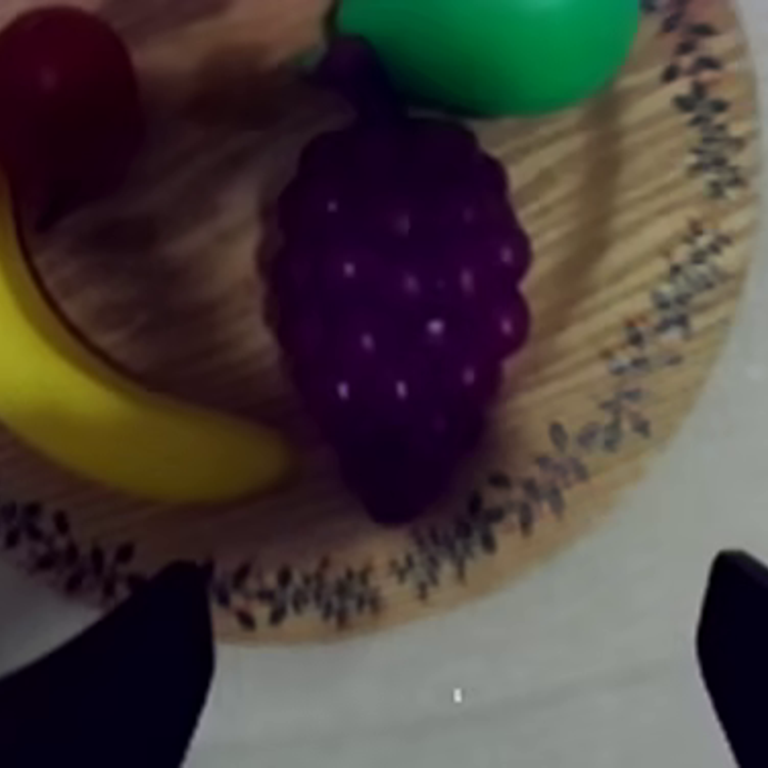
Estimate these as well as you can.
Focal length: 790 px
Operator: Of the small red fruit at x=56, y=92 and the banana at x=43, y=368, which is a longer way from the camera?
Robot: the banana
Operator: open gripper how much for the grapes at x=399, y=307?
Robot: 7.2 cm
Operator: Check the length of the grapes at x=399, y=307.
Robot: 10.5 cm
